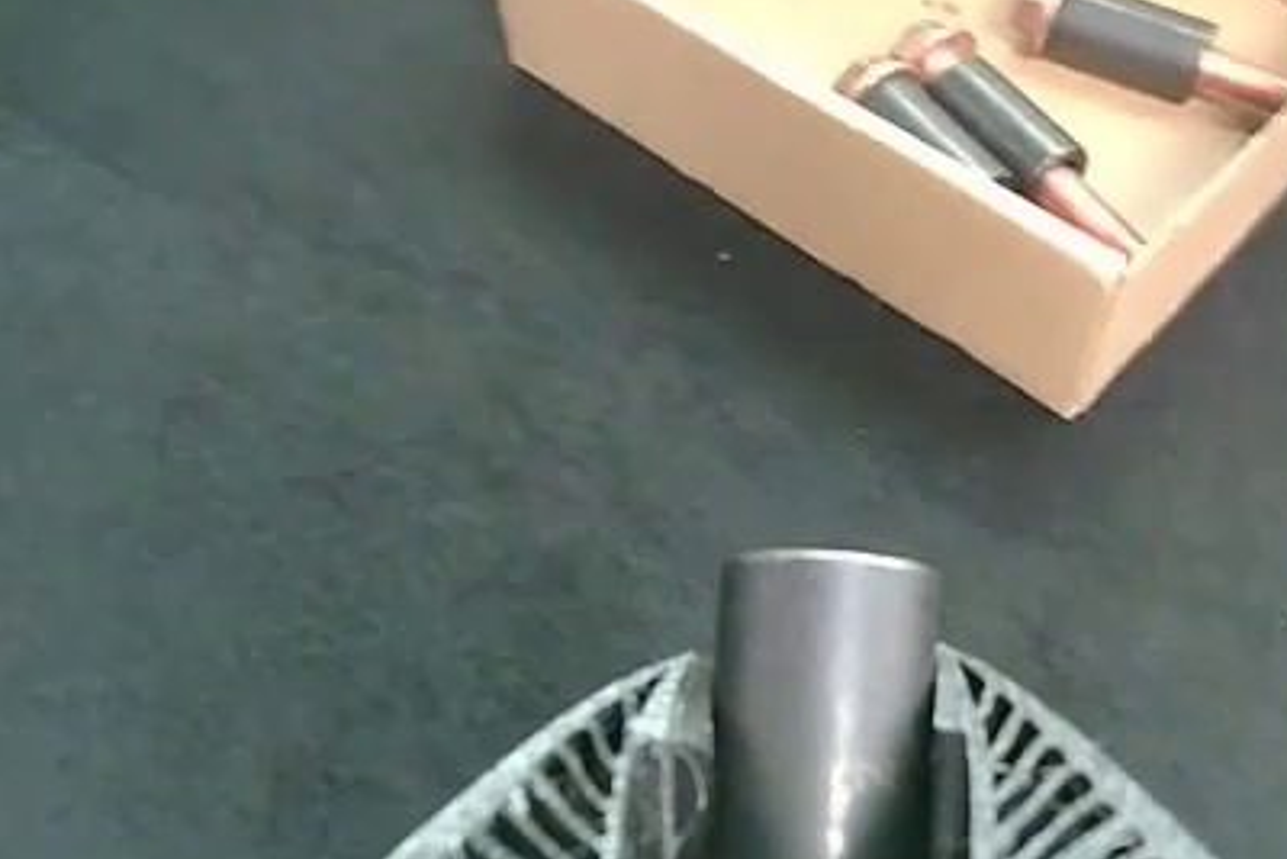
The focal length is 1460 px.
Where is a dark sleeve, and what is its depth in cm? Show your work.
Pixel: (812, 802)
Edges: (711, 774), (933, 788)
Span in pixels = sqrt((933 - 711)^2 + (788 - 774)^2) = 222 px
Physical span ≈ 1.9 cm
Distance from the camera = focal length * physical span / span in pixels = 1460 * 1.9 / 222 = 12.5 cm
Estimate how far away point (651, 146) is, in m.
0.34
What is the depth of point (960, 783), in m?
0.12
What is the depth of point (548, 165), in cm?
33.9
